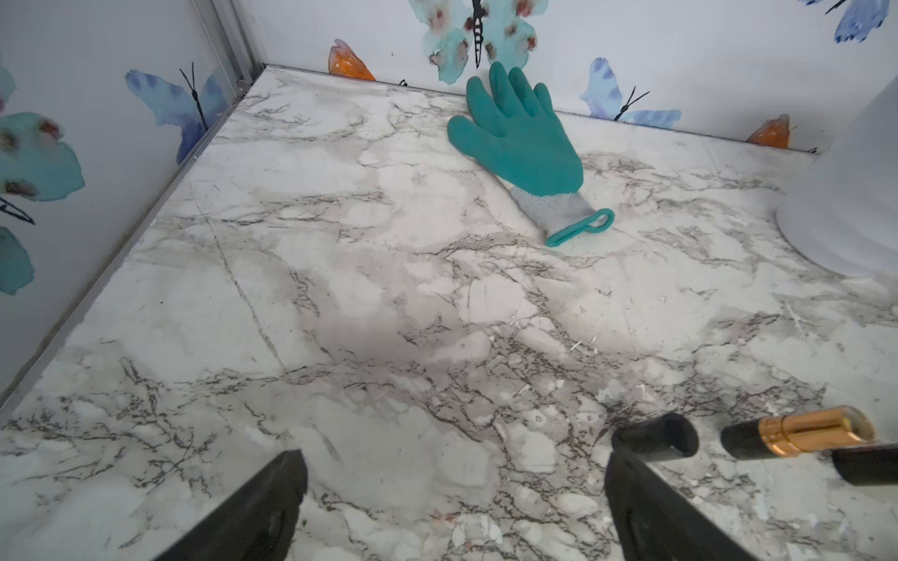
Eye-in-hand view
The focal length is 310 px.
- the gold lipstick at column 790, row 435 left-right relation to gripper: Right
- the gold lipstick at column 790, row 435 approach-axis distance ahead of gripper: 53 millimetres
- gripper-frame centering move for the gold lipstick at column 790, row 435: 180 millimetres right, then 54 millimetres down
